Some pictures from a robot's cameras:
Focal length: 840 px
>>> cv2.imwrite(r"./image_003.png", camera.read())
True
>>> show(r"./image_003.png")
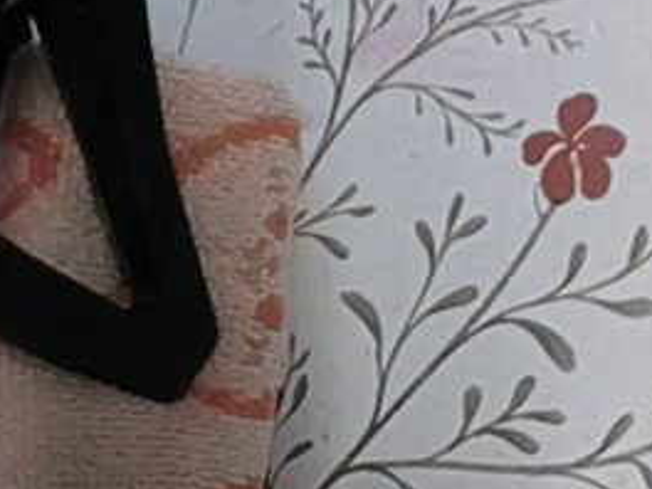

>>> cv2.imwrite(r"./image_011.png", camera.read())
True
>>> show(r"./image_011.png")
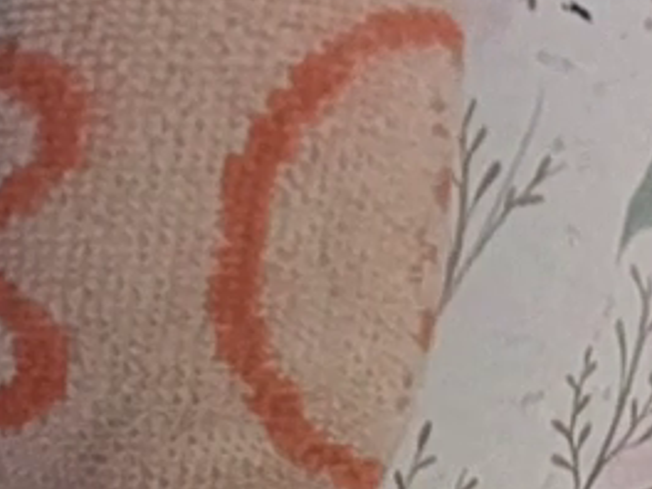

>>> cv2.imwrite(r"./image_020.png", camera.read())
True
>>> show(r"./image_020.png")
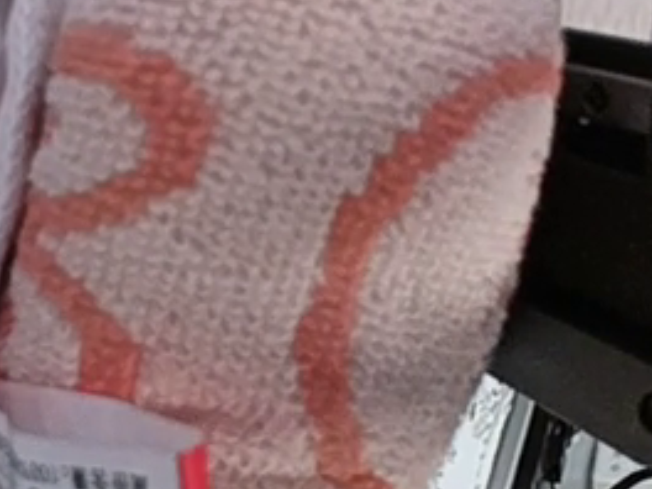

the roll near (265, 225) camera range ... 7.0 centimetres
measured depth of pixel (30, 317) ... 7.1 centimetres
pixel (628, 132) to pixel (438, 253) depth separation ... 6.2 centimetres
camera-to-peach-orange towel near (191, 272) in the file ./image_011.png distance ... 7.1 centimetres
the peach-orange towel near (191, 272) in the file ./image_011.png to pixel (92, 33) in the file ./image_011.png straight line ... 2.2 centimetres
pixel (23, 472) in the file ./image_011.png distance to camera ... 7.4 centimetres
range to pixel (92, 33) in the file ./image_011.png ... 6.9 centimetres
